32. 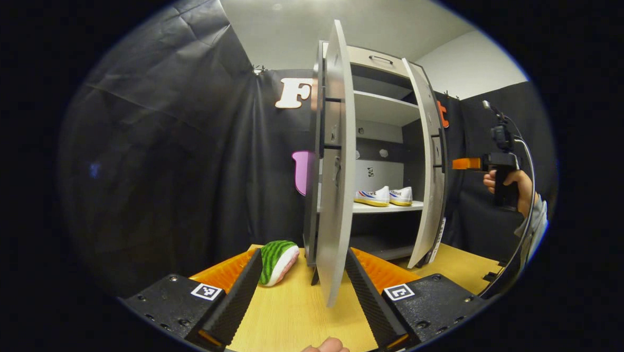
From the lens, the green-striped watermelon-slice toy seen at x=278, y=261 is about 49.5 cm away.
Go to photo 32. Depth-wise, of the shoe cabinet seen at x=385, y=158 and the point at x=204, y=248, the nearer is the point at x=204, y=248.
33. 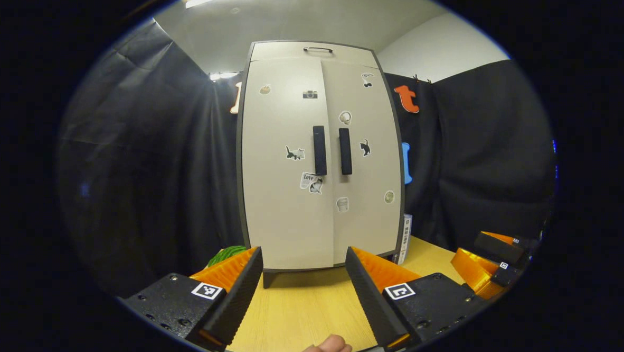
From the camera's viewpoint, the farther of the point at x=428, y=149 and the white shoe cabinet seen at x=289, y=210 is the point at x=428, y=149.
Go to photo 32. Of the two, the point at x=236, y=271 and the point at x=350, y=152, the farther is the point at x=350, y=152.
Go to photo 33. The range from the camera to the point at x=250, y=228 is 39.6 cm.
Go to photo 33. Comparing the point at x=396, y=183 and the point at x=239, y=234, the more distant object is the point at x=239, y=234.
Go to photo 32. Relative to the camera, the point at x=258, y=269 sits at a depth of 12.0 cm.
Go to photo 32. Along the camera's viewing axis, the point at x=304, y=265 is 59.1 cm out.
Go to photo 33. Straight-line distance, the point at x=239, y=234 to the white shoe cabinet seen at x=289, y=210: 78.3 cm.
